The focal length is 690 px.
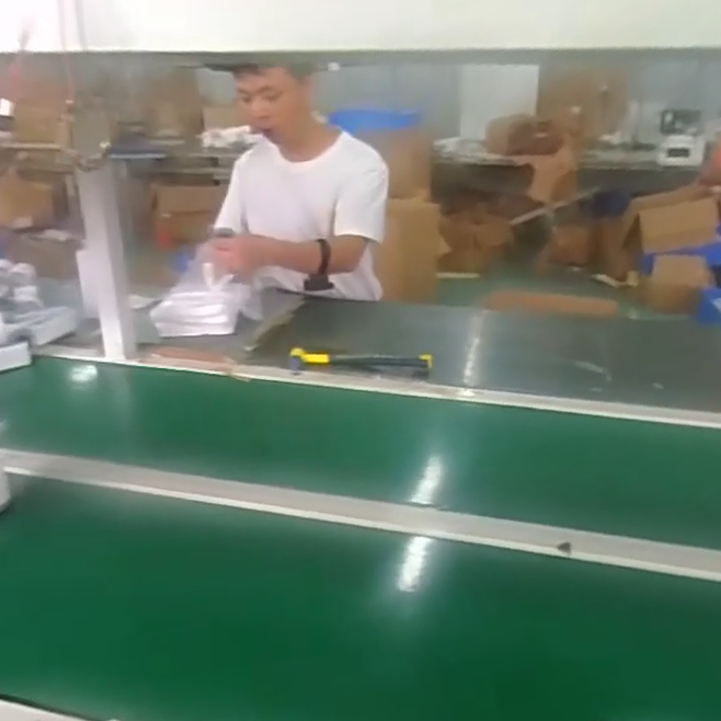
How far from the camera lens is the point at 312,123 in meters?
1.687

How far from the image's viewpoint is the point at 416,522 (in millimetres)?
901

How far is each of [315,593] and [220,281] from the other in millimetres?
719

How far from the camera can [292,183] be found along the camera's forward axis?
1.705 metres

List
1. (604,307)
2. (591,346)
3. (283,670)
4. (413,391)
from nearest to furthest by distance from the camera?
1. (283,670)
2. (413,391)
3. (591,346)
4. (604,307)

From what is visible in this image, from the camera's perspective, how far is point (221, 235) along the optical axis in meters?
1.497

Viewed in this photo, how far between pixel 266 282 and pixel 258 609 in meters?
1.027

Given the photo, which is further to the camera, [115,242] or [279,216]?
[279,216]

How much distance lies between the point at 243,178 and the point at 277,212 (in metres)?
0.126

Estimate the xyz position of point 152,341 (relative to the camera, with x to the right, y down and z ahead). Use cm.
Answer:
(-40.1, -3.7, 133.9)

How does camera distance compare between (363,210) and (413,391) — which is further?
(363,210)

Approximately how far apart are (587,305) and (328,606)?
1.405m

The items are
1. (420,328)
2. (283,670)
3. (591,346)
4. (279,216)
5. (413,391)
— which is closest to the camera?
(283,670)

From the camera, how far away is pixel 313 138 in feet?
5.506

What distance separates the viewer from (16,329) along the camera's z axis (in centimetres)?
122.7

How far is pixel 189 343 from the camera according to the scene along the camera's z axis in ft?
4.257

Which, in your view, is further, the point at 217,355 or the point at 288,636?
the point at 217,355

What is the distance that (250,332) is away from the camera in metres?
1.355

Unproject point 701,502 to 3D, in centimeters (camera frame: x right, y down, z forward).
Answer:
(66.9, 27.8, 135.9)

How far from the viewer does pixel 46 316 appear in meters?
1.306

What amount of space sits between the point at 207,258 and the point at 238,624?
797 mm

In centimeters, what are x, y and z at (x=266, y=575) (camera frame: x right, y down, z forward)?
(-12.3, 28.3, 91.2)

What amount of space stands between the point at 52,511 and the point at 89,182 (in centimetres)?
52.5
